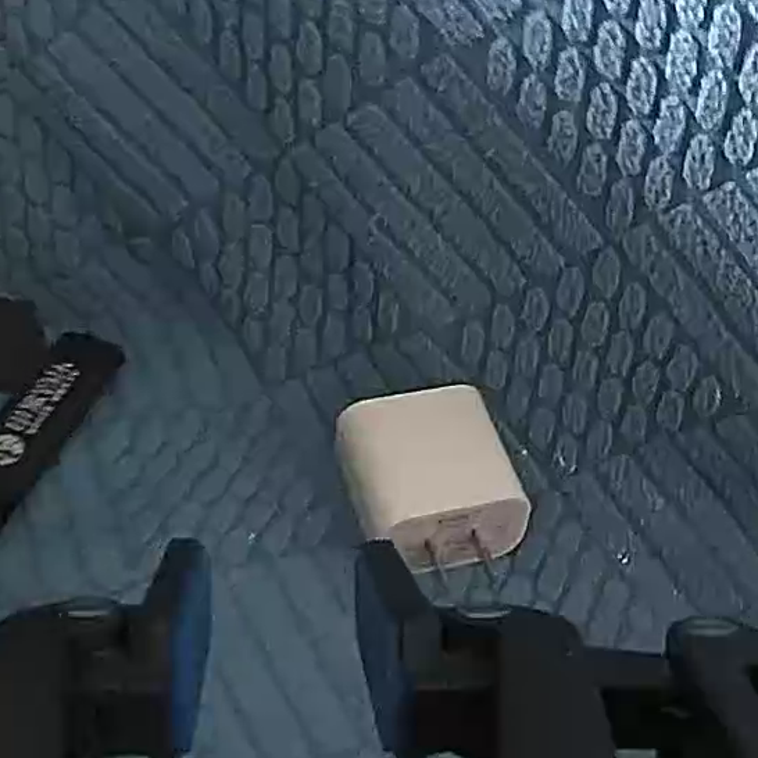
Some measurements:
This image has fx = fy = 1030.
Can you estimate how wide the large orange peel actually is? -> Not in this picture.
